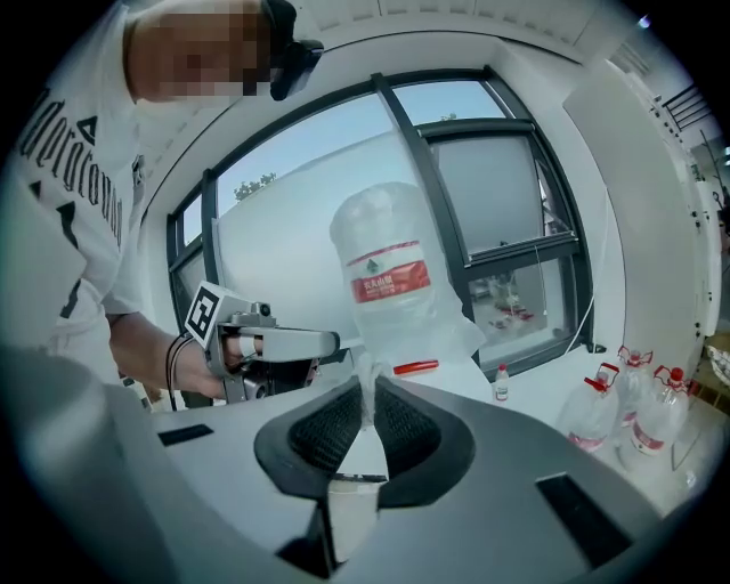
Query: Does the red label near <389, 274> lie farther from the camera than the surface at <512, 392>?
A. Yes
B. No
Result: B
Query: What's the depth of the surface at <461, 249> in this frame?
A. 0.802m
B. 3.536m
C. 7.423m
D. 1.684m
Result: A
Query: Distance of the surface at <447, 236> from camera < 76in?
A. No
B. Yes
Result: B
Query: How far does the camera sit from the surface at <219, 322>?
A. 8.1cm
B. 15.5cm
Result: B
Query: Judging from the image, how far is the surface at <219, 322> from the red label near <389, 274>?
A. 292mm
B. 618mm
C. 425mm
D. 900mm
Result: A
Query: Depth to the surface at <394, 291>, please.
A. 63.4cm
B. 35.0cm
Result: B
